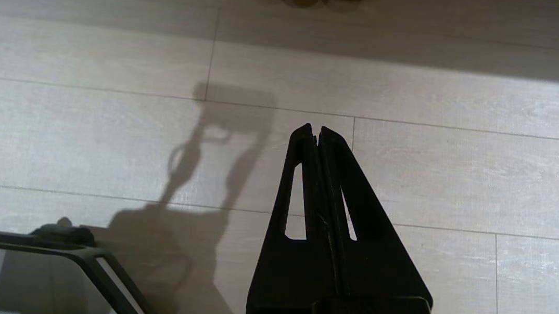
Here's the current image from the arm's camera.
Prompt: For the log: distance between the spot at pixel (x=418, y=217) and the spot at pixel (x=430, y=227), in inches? Answer in a sentence.
Response: Going straight from the spot at pixel (x=418, y=217) to the spot at pixel (x=430, y=227) covers 1.1 inches.

Prompt: Let me check the distance from the spot at pixel (x=108, y=157) to the spot at pixel (x=137, y=47). I need it in inches. Answer in a sentence.
Response: The spot at pixel (x=137, y=47) lies at a distance from the spot at pixel (x=108, y=157) of about 8.6 inches.

Prompt: How much distance separates the camera from the spot at pixel (x=108, y=157), in inches? Answer in a sentence.
Response: The distance between the lens and the spot at pixel (x=108, y=157) is 24.3 inches.

